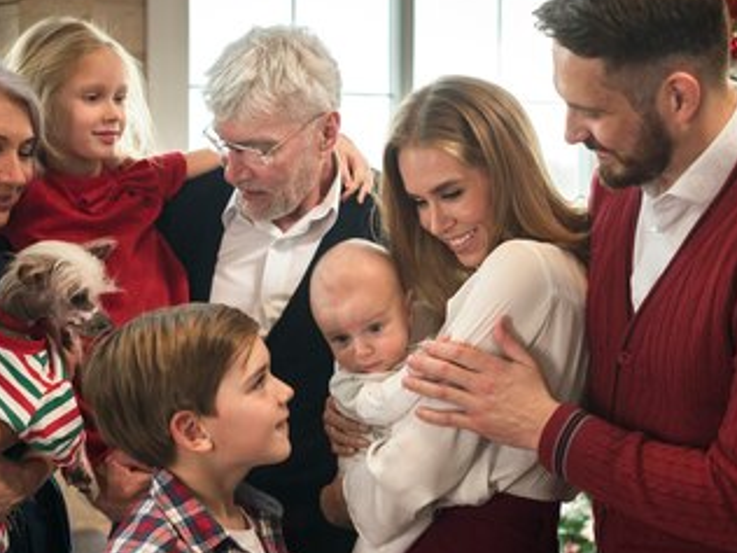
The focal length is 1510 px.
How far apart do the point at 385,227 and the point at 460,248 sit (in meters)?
0.14

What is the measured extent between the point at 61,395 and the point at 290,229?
0.51m

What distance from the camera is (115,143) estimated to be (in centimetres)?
231

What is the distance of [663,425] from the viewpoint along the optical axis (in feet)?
6.26

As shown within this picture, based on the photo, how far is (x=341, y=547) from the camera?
236 cm

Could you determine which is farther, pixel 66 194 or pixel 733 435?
pixel 66 194

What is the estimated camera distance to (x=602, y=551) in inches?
82.7

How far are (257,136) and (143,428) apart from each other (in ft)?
1.78

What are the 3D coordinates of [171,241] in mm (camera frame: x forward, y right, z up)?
(2454, -319, 56)

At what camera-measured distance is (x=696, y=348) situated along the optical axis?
6.07 feet

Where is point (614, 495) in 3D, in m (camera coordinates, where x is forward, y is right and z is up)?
(1.86, 0.31, -0.27)

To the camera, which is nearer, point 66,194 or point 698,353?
point 698,353

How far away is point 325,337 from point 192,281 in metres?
0.30

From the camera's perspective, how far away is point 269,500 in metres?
2.06

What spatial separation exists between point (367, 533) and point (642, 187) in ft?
1.98

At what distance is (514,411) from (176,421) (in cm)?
43

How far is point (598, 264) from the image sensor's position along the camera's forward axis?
6.73ft

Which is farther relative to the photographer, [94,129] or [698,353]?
[94,129]

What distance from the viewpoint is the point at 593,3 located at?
184 cm

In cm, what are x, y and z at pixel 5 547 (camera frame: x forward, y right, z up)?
(209, -50, -38)

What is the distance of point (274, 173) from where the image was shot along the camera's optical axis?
7.55 feet
